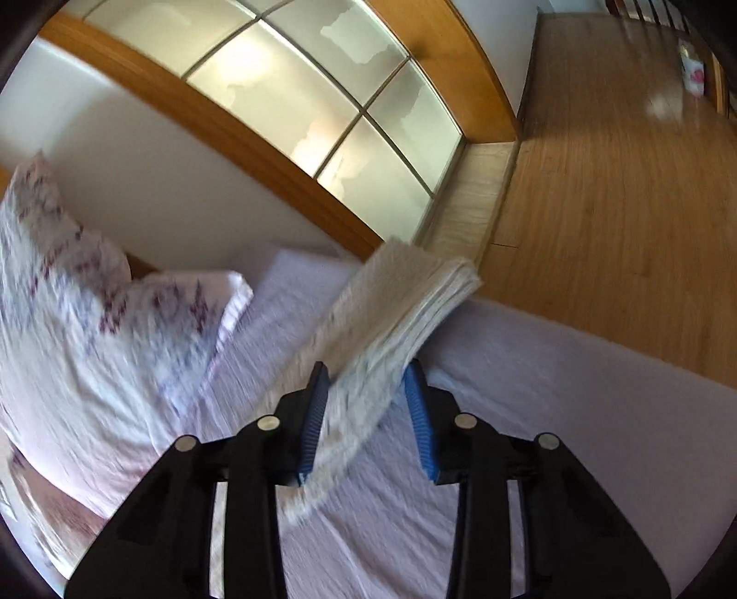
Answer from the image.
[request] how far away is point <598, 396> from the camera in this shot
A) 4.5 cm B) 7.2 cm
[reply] B)
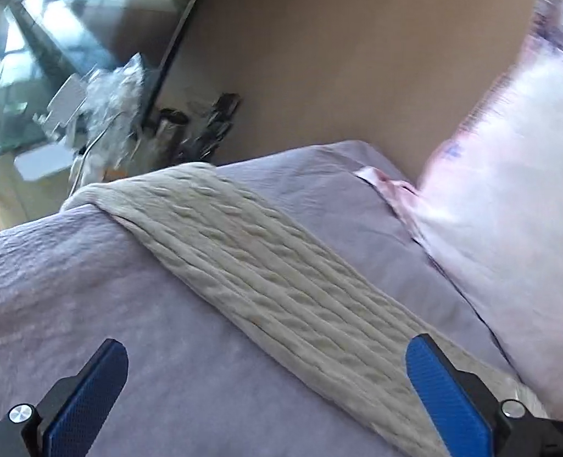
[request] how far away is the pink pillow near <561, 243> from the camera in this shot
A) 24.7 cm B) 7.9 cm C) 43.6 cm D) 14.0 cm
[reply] A)
